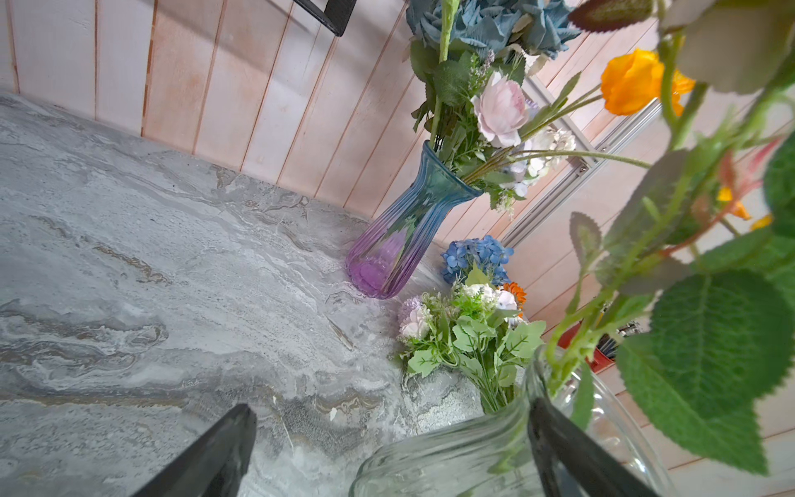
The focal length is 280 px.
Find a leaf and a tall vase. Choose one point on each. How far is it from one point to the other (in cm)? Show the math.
Leaf: pixel (719, 430), depth ≈ 7.6 cm
Tall vase: pixel (387, 251), depth ≈ 40.2 cm
Gap in the image plane ≈ 10.7 cm
Depth gap = 40.2 - 7.6 = 32.6 cm
Distance = √(gap in the image plane² + depth gap²) = √(10.7² + 32.6²) = 34.3 cm
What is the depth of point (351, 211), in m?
0.618
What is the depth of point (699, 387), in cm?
8.1
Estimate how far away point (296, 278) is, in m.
0.380
